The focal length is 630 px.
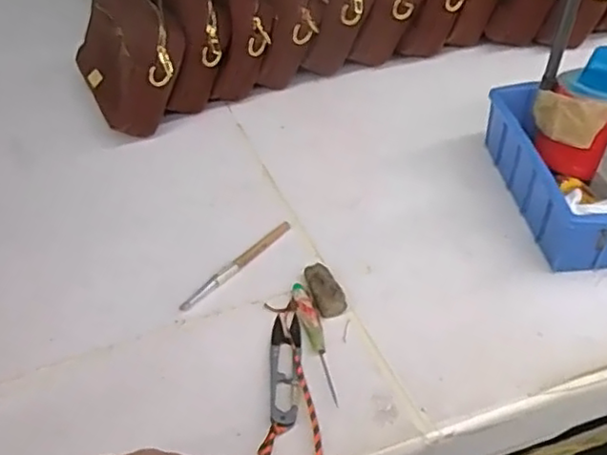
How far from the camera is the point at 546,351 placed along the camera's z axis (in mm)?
470

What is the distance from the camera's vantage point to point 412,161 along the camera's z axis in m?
0.66

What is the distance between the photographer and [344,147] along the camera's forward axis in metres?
0.68

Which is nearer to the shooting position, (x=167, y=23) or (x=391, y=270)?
(x=391, y=270)

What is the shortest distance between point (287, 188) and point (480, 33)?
1.134ft

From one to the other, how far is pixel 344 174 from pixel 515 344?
0.25 metres

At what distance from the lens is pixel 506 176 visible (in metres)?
0.61

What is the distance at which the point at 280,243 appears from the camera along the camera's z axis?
22.06 inches

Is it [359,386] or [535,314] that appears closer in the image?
[359,386]

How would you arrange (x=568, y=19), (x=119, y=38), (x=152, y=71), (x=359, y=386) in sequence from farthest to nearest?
(x=119, y=38) → (x=152, y=71) → (x=568, y=19) → (x=359, y=386)

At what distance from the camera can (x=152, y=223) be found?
55.9 cm

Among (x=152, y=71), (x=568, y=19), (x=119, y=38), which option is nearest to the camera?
(x=568, y=19)

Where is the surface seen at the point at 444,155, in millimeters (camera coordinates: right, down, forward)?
(141, -72, 660)

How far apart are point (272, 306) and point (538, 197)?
0.24 m

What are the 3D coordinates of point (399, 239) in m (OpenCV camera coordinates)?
(0.084, 0.012, 0.570)

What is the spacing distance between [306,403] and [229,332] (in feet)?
0.31

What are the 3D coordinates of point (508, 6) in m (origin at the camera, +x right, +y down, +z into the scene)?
(0.234, -0.255, 0.774)

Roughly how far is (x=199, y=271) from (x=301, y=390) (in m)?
0.14

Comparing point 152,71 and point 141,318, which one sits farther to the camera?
point 152,71

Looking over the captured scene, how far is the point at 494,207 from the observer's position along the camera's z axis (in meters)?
0.59

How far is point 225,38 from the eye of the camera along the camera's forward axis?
0.69 meters

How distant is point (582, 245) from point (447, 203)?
5.15 inches

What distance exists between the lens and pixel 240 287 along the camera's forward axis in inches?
20.78
